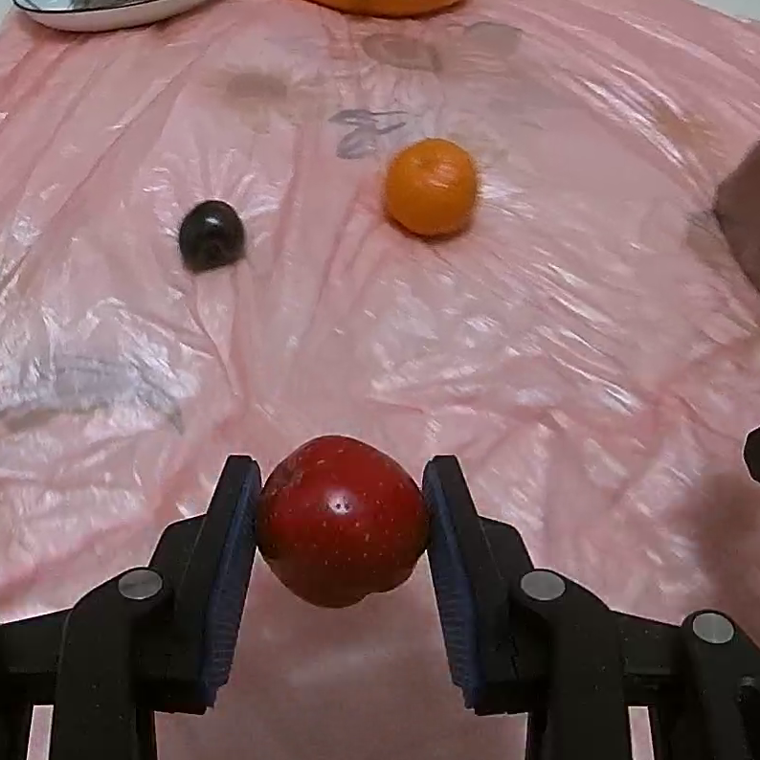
[request] To get the red apple sharp after focusing on the orange at column 430, row 187, would the focus have to move farther out?
A) yes
B) no
[reply] B
[request] Pulled directly away from the camera, would the red apple lead the way ahead of the dark plum?
A) yes
B) no
[reply] B
[request] Scanning this photo from top to bottom, which do you reach first, the red apple or the orange at column 430, row 187?
A) the orange
B) the red apple
[reply] A
[request] Would it be false to say the dark plum is to the right of the red apple from the camera's view?
A) no
B) yes
[reply] B
[request] Should the camera pan left to bring the dark plum to the centre of the shot?
A) no
B) yes
[reply] B
[request] With a dark bar growing down from the image's top, would the dark plum stay uncovered longer than the red apple?
A) yes
B) no
[reply] B
